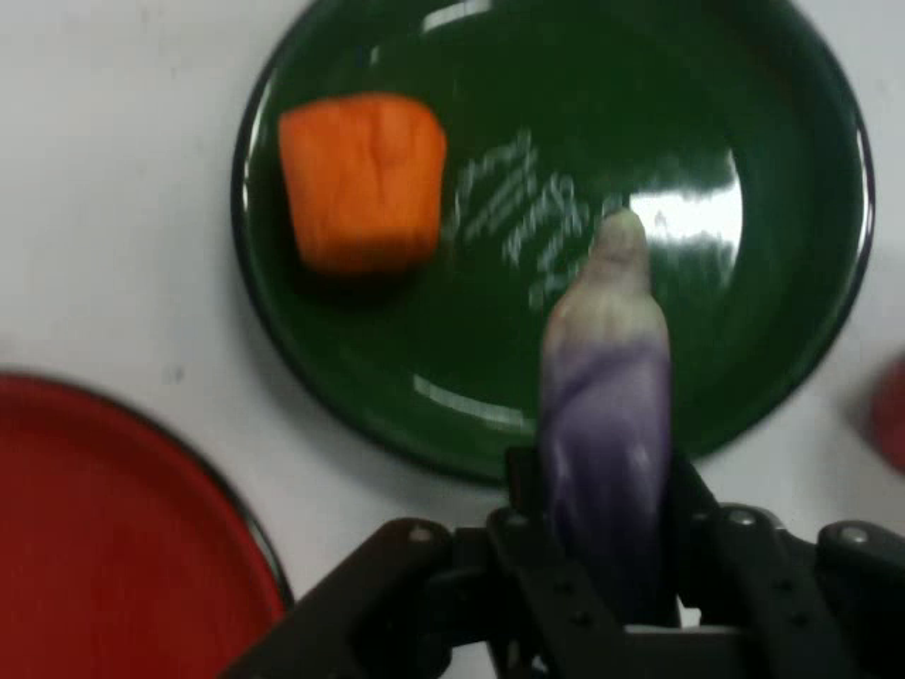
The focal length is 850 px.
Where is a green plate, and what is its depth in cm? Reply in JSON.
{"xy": [704, 113], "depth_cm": 31.6}
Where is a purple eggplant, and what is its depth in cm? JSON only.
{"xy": [604, 368], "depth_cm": 15.3}
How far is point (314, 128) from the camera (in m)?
0.270
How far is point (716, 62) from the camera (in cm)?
31.7
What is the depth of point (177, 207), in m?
0.325
